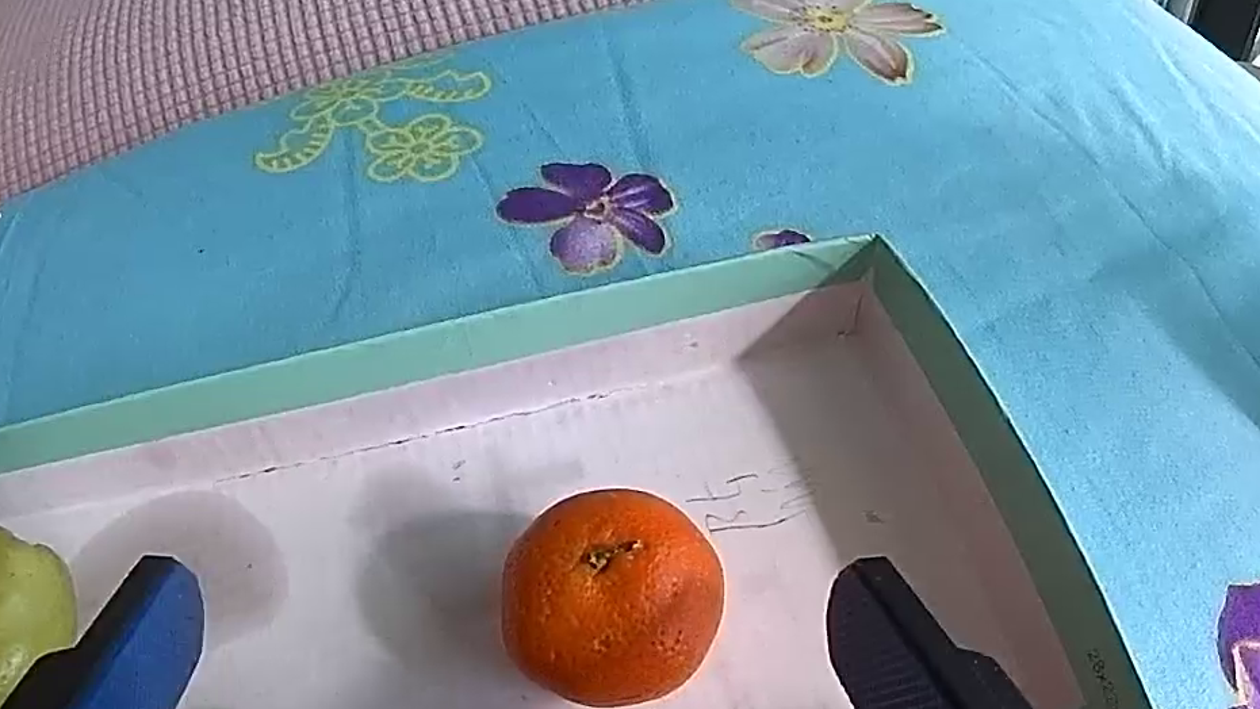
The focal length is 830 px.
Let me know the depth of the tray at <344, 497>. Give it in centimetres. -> Approximately 17.8 cm.
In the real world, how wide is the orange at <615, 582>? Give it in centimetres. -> Approximately 3.6 cm.
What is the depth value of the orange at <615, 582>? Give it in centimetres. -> Approximately 12.6 cm.
